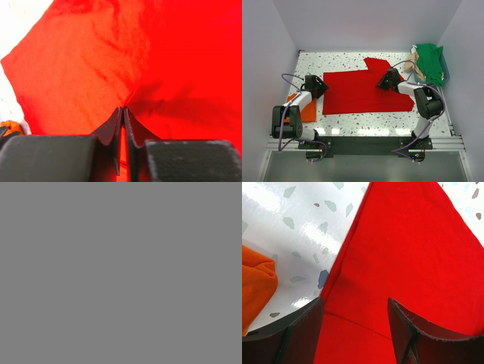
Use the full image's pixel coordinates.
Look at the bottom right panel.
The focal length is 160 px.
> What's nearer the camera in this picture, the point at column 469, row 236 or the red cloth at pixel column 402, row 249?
The red cloth at pixel column 402, row 249.
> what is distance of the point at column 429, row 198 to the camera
21.4 cm.
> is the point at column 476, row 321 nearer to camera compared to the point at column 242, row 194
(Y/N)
N.
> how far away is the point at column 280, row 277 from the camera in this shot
15.3 cm.
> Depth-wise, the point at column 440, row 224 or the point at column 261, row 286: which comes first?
The point at column 261, row 286.
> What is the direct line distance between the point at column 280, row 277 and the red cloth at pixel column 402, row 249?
15.1 cm.
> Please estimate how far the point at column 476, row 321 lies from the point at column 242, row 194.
47.2 cm.
